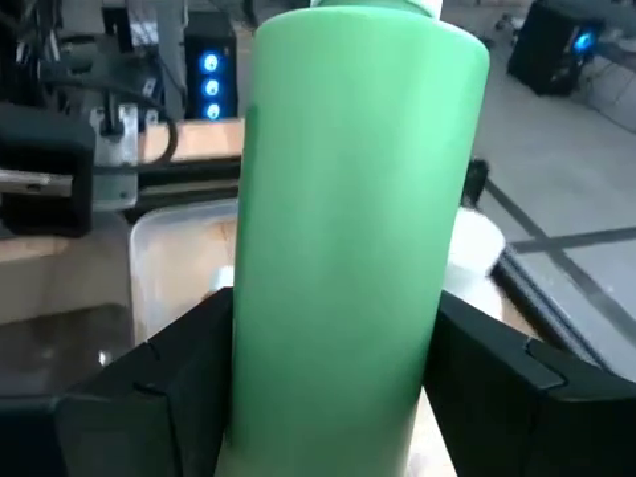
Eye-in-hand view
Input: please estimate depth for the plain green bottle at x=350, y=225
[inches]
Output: It's roughly 2.9 in from the lens.
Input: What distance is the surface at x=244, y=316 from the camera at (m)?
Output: It's 0.084 m away.
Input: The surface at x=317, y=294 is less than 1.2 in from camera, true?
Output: no
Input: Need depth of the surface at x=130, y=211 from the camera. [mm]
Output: Approximately 364 mm.
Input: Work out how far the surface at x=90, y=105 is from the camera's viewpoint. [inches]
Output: Roughly 18.0 in from the viewpoint.
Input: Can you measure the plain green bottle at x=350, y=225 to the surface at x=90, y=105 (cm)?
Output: Roughly 48.4 cm.
